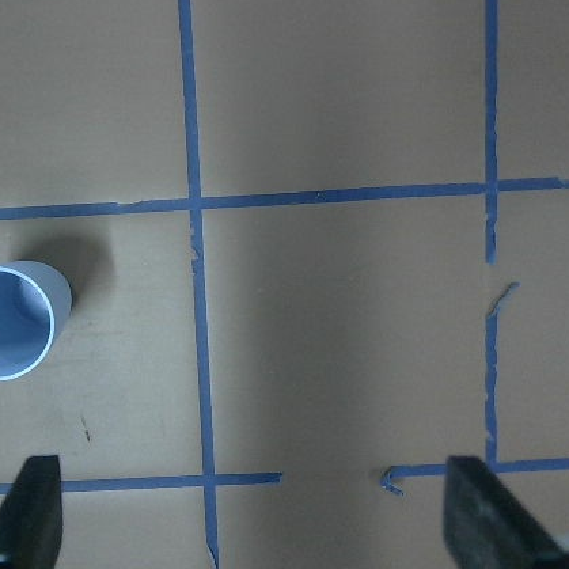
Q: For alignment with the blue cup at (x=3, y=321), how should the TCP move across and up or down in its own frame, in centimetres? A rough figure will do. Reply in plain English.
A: It's 17 cm left and 4 cm down in the gripper's frame.
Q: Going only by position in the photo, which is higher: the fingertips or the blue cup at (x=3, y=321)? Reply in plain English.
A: In the photo, the blue cup at (x=3, y=321) appears higher than the fingertips.
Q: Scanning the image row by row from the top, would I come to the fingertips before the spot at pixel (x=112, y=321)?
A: No.
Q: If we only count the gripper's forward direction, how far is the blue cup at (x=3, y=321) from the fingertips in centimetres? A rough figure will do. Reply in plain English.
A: That'd be 35 cm.
